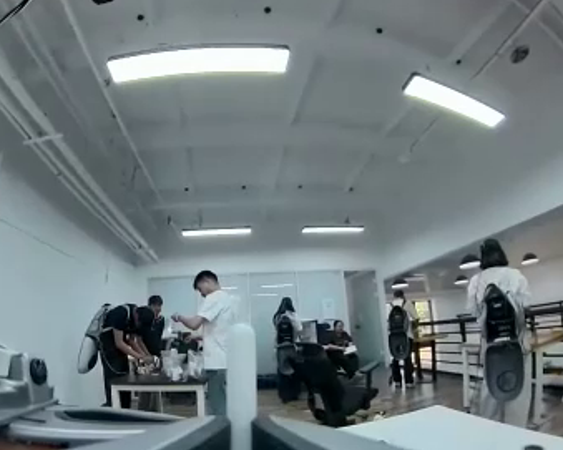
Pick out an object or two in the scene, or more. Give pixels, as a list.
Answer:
- white toothbrush (239, 420)

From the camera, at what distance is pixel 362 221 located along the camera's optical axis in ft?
19.712

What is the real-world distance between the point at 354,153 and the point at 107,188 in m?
3.934

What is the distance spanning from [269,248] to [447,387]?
4148 millimetres

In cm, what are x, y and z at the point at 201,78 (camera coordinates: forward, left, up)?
(269.1, 82.4, 168.7)

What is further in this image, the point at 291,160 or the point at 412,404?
the point at 291,160

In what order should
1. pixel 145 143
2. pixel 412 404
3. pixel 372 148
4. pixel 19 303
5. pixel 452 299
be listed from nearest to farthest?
pixel 19 303
pixel 412 404
pixel 145 143
pixel 372 148
pixel 452 299

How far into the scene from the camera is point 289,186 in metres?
4.887

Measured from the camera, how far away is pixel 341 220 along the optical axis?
5863 mm

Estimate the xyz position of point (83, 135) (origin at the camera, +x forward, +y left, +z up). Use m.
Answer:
(2.676, 2.435, 1.311)

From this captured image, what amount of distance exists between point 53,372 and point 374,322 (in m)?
6.176

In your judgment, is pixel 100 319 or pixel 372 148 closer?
pixel 100 319

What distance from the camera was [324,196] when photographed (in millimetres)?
5123

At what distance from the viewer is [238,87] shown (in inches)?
114.23

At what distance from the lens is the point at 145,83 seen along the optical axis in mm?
2541

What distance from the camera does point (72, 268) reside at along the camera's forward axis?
2.485 m

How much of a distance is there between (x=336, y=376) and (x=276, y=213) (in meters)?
4.015

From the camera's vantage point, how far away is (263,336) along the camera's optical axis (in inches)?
181.51
